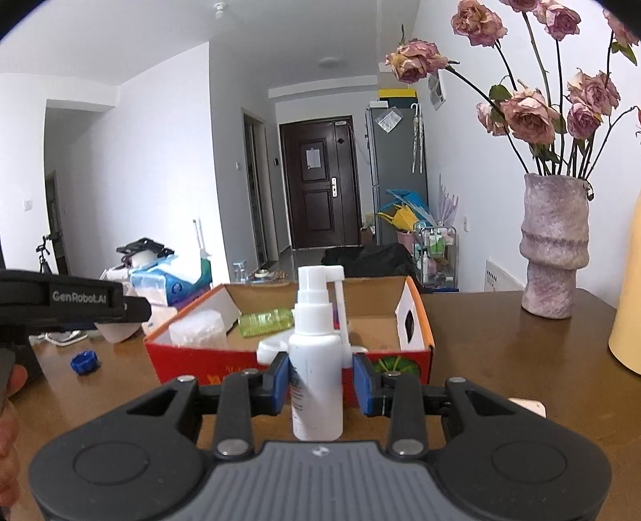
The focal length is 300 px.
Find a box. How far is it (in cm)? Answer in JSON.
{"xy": [386, 311], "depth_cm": 48.9}
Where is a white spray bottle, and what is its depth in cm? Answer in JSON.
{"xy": [319, 353], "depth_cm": 13.5}
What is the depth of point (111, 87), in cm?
224.2
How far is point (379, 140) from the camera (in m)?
2.669
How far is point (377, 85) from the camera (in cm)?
368.7
